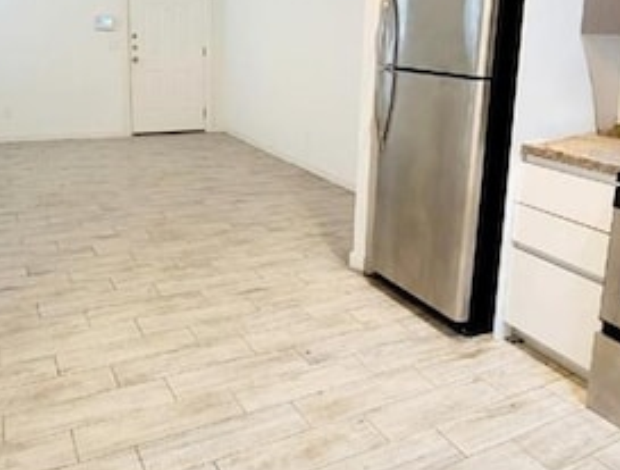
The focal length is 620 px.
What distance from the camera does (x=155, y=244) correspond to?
153 inches

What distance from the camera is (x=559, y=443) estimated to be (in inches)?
86.7

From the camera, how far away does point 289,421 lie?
2.30m

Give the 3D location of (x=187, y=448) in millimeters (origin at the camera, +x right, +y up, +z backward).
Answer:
(-390, -663, -2162)

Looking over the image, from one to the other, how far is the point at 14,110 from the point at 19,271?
12.7 ft

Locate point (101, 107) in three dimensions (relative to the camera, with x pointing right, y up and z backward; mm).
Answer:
(-2350, 1480, -6978)

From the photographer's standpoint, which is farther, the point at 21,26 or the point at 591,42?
the point at 21,26

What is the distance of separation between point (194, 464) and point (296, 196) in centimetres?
312

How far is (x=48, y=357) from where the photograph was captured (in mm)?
2652

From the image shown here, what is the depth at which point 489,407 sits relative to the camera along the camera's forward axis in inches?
93.9

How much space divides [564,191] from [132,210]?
10.2 ft

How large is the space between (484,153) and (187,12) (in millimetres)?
5467

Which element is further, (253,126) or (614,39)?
(253,126)

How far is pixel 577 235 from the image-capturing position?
2.38 meters

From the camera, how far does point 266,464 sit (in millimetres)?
2096

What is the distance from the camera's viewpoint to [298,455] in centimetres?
214

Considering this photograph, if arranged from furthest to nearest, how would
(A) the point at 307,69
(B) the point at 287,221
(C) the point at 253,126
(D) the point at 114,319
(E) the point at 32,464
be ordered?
(C) the point at 253,126, (A) the point at 307,69, (B) the point at 287,221, (D) the point at 114,319, (E) the point at 32,464

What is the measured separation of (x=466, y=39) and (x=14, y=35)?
5.55m

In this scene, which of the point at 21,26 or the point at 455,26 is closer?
the point at 455,26

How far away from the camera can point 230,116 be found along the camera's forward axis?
751 centimetres

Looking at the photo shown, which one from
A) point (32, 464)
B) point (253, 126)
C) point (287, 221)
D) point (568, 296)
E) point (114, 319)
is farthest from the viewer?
point (253, 126)

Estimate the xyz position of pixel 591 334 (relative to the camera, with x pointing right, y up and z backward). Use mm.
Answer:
(1069, -356, -2418)

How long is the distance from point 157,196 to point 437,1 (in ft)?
9.78
